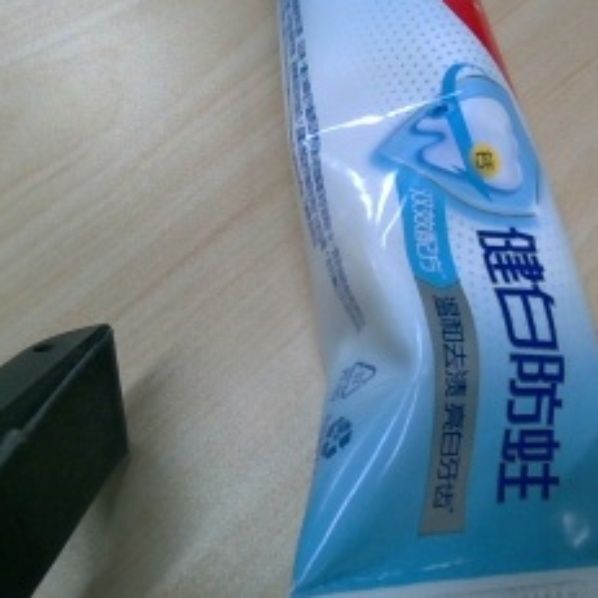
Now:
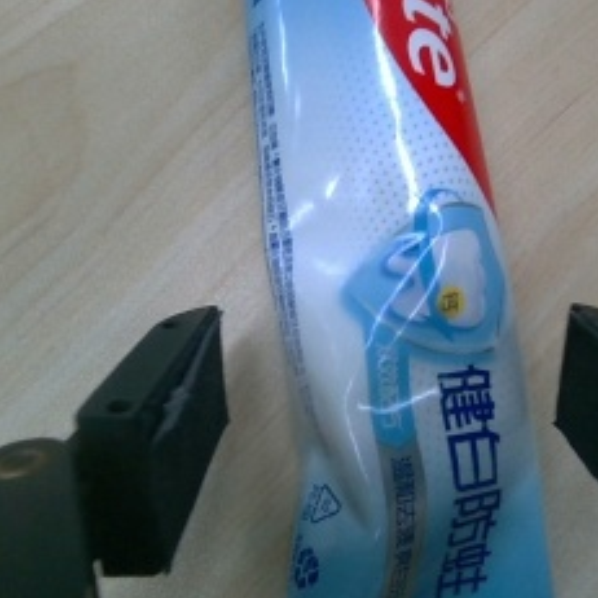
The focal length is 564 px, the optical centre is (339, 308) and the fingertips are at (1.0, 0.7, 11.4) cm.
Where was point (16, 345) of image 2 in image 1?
[27, 269]
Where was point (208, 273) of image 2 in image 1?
[233, 200]
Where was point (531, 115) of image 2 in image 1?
[545, 76]
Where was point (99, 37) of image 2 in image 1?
[144, 26]
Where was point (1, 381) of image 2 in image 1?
[5, 302]
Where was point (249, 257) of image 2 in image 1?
[275, 187]
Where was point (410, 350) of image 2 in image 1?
[446, 199]
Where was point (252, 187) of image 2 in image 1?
[278, 131]
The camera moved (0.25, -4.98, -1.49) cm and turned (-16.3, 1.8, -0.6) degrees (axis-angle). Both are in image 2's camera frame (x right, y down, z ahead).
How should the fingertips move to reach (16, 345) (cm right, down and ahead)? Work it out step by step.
Match in image 1: (27, 269)
Lens distortion: small
With the camera's turn undone = (27, 269) rotated by (16.3, -1.8, 0.6) degrees = (-17, 94)
Disparity in y = 94 - 345 = -251 px
Pixels from centre = 94 - 308 = -214 px
Depth = (focal length * move down - pixels from centre * move ahead) / disparity = (564 * (-4.98) - (-214) * (-1.49)) / (-251) = (-2808.72 - 318.86) / (-251) = -3127.58 / (-251) = 12.5 cm
Right of the camera = (x - centre x) * depth / focal length = (16 - 339) * 12.5 / 564 = -7.2 cm
Down from the camera = (y - centre y) * depth / focal length = (345 - 308) * 12.5 / 564 = 0.8 cm
From the fingertips = (right, down, depth) - fingertips = (-7.2, 0.8, 12.5) - (1.0, 0.7, 11.4) = (-8.2, 0.1, 1.1) cm
Between the fingers? no
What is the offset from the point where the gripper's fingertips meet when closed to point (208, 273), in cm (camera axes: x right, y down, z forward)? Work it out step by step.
Match in image 1: (233, 200)
Lens distortion: small
With the camera's turn undone = (233, 200) rotated by (16.3, -1.8, 0.6) degrees = (204, 16)
Disparity in y = 16 - 273 = -257 px
Pixels from centre = 16 - 308 = -292 px
Depth = (focal length * move down - pixels from centre * move ahead) / disparity = (564 * (-4.98) - (-292) * (-1.49)) / (-257) = (-2808.72 - 435.08) / (-257) = -3243.8 / (-257) = 12.6 cm
Right of the camera = (x - centre x) * depth / focal length = (208 - 339) * 12.6 / 564 = -2.9 cm
Down from the camera = (y - centre y) * depth / focal length = (273 - 308) * 12.6 / 564 = -0.8 cm
From the fingertips = (right, down, depth) - fingertips = (-2.9, -0.8, 12.6) - (1.0, 0.7, 11.4) = (-3.9, -1.5, 1.2) cm
Between the fingers? no
